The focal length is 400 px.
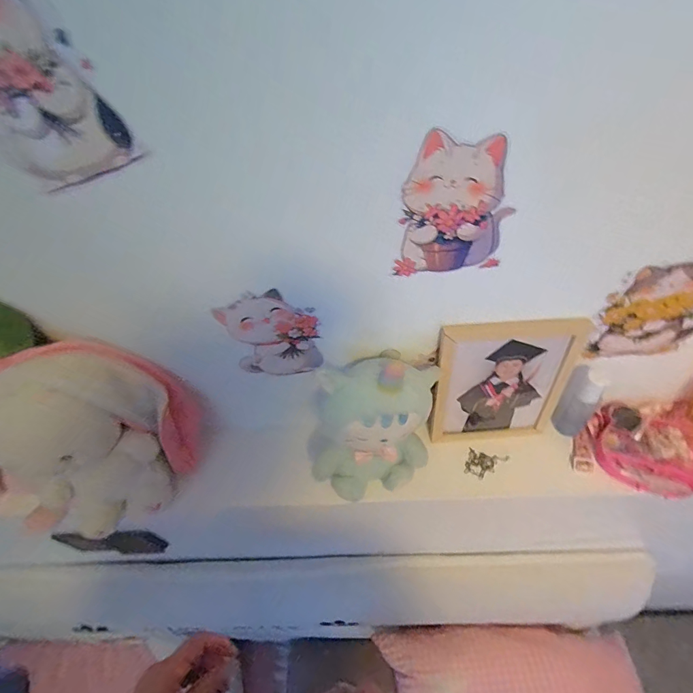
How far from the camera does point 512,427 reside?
0.611 meters

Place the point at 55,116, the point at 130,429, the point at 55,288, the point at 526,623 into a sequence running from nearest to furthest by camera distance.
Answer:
the point at 55,116 < the point at 130,429 < the point at 55,288 < the point at 526,623

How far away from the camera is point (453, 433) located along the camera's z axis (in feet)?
2.025

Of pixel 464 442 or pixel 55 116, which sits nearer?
pixel 55 116

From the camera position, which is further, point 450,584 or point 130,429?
point 450,584

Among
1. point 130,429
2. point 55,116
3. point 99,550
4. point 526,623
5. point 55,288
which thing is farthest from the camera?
point 526,623

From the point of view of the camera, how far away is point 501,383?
54.1 centimetres

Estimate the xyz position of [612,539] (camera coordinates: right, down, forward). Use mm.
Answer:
(502, 365, 761)

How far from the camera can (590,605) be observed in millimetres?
823

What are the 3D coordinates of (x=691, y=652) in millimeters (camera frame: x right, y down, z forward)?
(1159, 1027, 1351)

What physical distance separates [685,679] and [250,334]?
1.868 meters

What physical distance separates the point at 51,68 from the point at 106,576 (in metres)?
1.029

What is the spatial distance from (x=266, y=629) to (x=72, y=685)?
703 mm

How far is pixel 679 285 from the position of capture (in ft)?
1.447

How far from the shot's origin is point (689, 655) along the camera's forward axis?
135.1cm

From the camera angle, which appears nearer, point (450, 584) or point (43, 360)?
point (43, 360)

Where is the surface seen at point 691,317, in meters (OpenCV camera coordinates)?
(0.405, -0.034, 0.472)

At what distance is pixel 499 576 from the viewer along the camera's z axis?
2.659 ft

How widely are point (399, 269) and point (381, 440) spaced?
210 millimetres

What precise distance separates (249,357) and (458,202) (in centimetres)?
32.4

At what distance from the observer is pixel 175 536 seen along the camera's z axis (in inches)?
27.38

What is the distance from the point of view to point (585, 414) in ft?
1.873

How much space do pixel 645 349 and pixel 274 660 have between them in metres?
1.118
